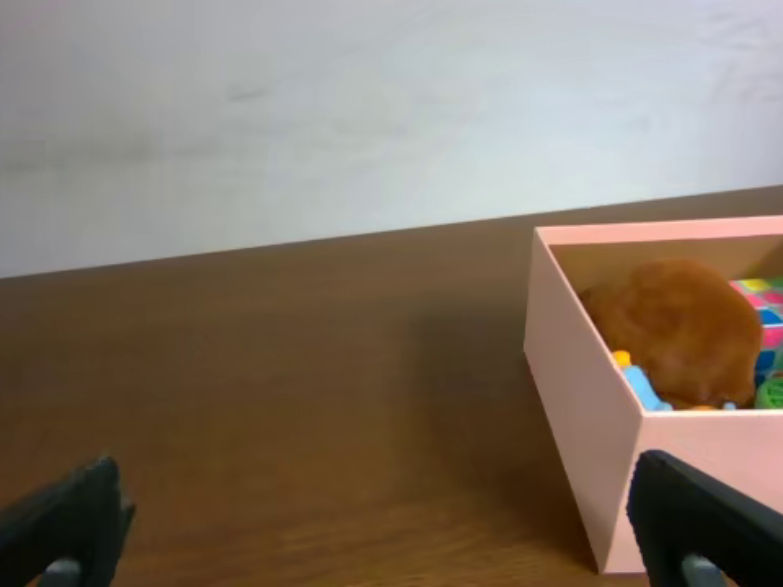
To bring the tool in line with the fuzzy brown plush, nudge it right.
